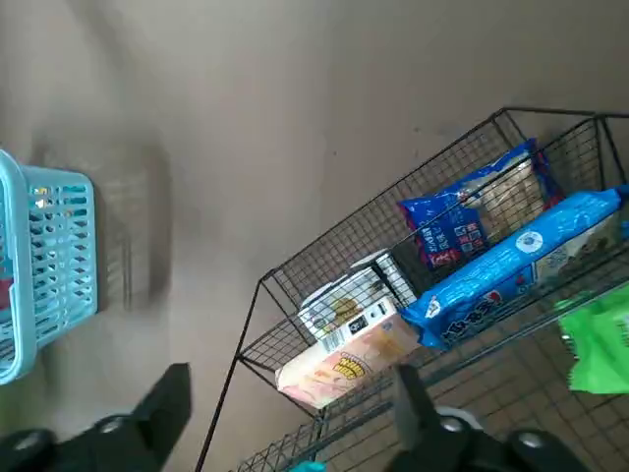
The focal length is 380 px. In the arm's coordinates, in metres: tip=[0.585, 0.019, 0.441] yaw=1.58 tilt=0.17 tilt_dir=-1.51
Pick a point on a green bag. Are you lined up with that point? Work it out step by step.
Green bag: pixel (597, 326)
Spot straight below the gripper: (360, 237)
Offset right in the image ≈ 0.136 m
Offset up in the image ≈ 0.008 m, after correcting for the viewing angle (in raw pixels, the point is below the landing spot)
Image right, in the arm's axes = (cos(yaw), sin(yaw)) = (cos(1.58), sin(1.58)) = (-0.009, 1.000)
Image up, in the arm's axes = (-sin(yaw), cos(yaw)) = (-1.000, -0.009)
Move = offset right * image right + offset up * image up = 0.136 * (-0.009, 1.000) + 0.008 * (-1.000, -0.009) = (-0.009, 0.136) m
New position = tip + move = (0.585, 0.019) + (-0.009, 0.136) = (0.576, 0.155) m
Length of the move = sqrt((-0.009)^2 + 0.136^2) = 0.136 m
Lined up (within 0.02 m)? 0.136 >= 0.02, so no
